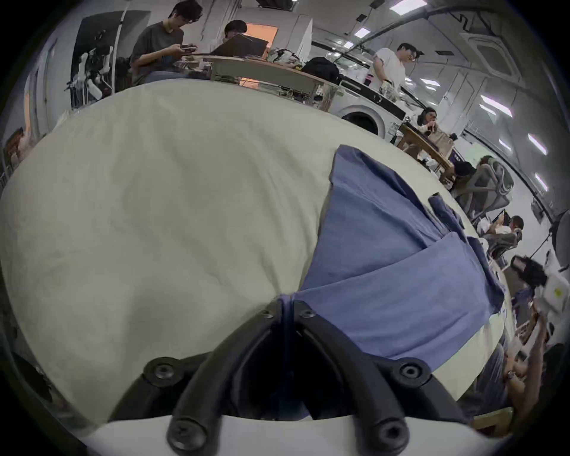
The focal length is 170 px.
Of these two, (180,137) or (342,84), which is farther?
(342,84)

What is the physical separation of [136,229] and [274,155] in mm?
176

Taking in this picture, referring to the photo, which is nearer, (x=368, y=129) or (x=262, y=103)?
(x=262, y=103)

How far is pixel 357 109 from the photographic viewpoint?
3.225 ft

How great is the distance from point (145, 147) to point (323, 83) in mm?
1070

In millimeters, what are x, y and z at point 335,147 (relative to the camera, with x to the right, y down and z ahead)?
(102, -165, 313)

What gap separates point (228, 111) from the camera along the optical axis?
0.285 m

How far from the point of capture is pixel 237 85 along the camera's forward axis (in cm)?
67.3

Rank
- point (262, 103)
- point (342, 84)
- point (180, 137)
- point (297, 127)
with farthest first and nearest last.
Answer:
1. point (342, 84)
2. point (262, 103)
3. point (297, 127)
4. point (180, 137)

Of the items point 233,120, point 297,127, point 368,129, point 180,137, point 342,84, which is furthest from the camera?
point 368,129

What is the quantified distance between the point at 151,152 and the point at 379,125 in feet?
4.771

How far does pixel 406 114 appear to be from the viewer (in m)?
0.912

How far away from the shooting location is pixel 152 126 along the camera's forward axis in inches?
7.03

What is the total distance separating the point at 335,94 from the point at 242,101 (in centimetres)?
93.4

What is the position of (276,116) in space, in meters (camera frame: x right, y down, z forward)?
(-0.021, -0.268, 0.346)

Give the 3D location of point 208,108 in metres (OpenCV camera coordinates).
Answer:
(-0.161, -0.251, 0.273)

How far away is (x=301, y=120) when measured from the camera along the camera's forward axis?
0.388m

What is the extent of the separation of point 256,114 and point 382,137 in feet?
4.170

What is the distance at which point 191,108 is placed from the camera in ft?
0.841

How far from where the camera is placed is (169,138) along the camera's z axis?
0.550 ft

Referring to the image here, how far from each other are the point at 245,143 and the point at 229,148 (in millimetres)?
30

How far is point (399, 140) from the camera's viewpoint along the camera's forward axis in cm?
113.0

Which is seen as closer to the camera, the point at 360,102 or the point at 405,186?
the point at 405,186
